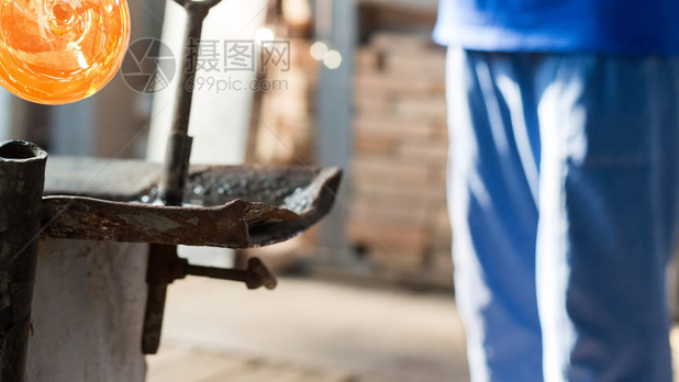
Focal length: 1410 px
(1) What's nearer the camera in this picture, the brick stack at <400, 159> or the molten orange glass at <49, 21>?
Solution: The molten orange glass.
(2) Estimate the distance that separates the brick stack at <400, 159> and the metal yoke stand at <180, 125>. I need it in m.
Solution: 2.24 metres.
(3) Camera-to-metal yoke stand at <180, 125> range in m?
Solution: 1.67 metres.
